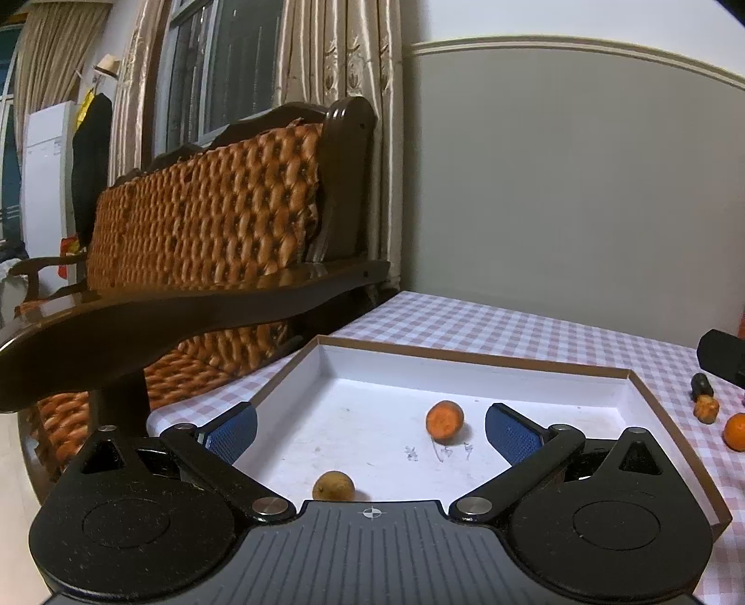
Which is farther from the spot the photo was taken from, the orange-red fruit near (444, 420) or the tray near (549, 371)? Answer: The tray.
The orange-red fruit near (444, 420) — how wide is it in reality (centimeters)? Answer: About 3.0 cm.
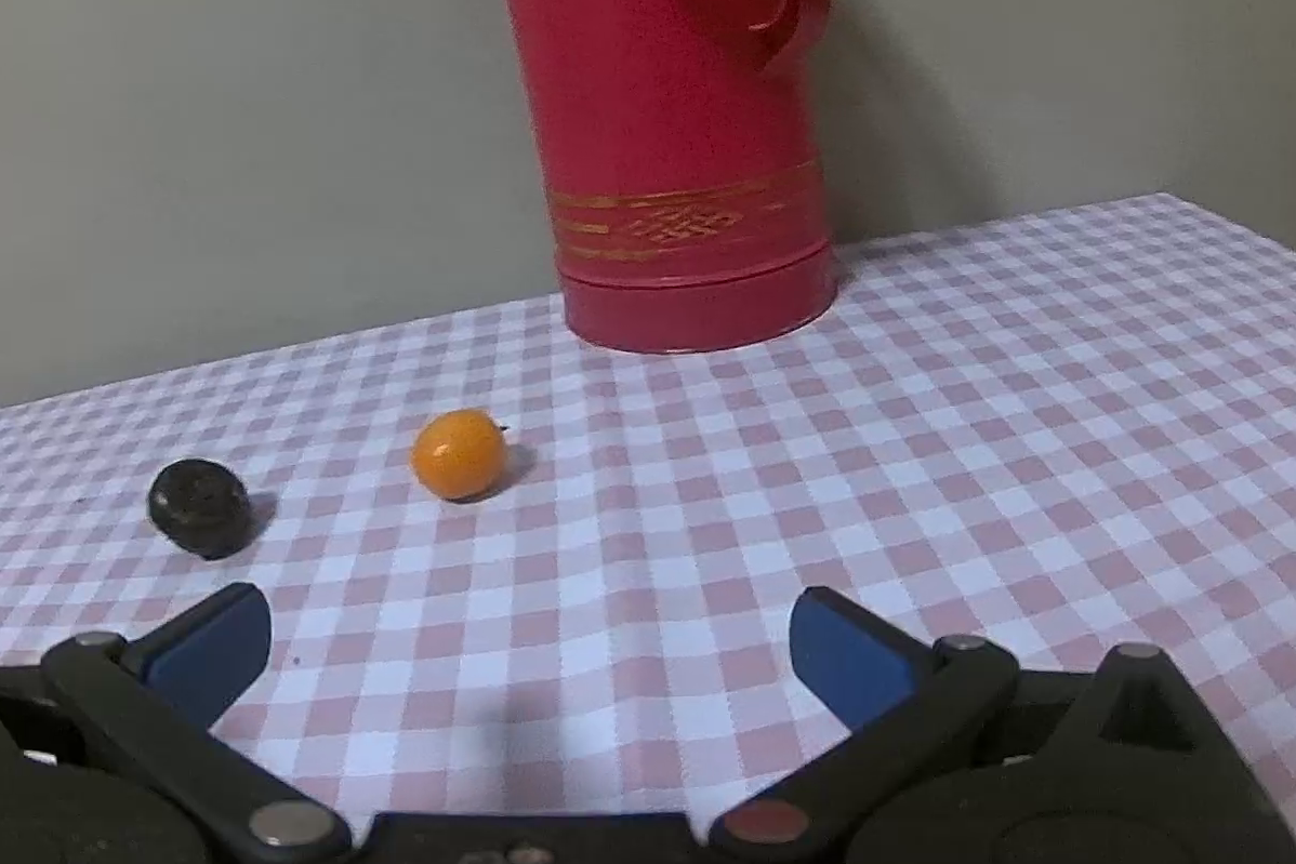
Which is farther from the spot the photo was taken from, the dark round fruit near (199, 507) or the pink checked tablecloth near (984, 489)? Answer: The dark round fruit.
The small orange fruit near (459, 453) — how wide is it in reality (centimeters)? Answer: About 3.8 cm.
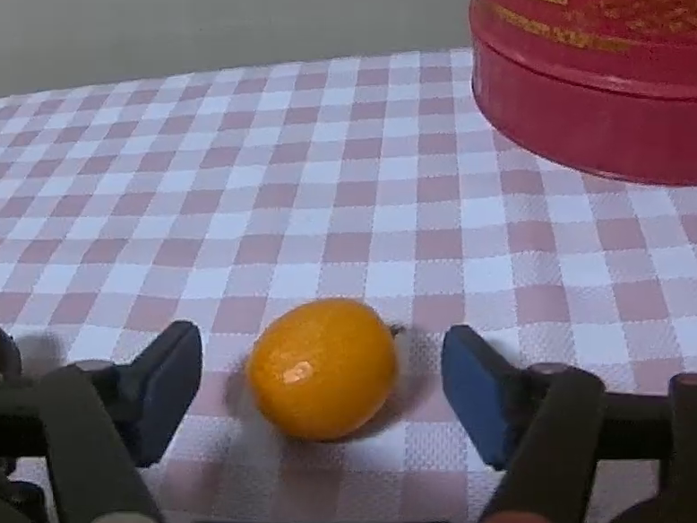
The orange fruit near (325, 383) — how wide is it in reality (centimeters)? Answer: About 3.5 cm.
